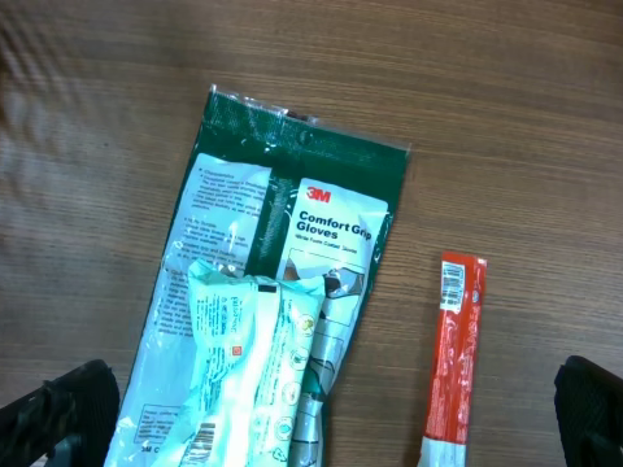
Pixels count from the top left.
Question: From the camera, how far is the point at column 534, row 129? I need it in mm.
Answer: 305 millimetres

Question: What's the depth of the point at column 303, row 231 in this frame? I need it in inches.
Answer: 10.7 inches

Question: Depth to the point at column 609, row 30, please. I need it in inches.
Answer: 12.5 inches

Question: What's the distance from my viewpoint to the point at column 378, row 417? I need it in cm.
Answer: 27.5 centimetres

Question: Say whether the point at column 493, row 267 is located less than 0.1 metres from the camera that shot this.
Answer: no

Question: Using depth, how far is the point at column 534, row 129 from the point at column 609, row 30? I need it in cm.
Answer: 11.0 centimetres

